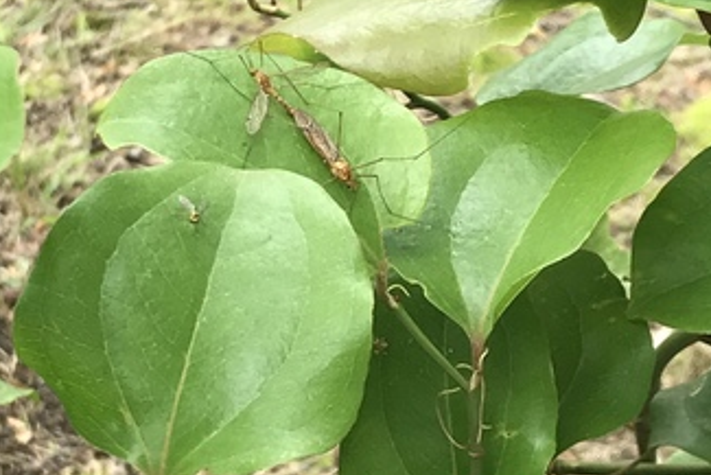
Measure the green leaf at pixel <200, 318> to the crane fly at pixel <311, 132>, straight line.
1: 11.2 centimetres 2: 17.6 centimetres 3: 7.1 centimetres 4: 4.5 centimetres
4
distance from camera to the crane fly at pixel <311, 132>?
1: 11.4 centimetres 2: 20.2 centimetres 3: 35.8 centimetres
3
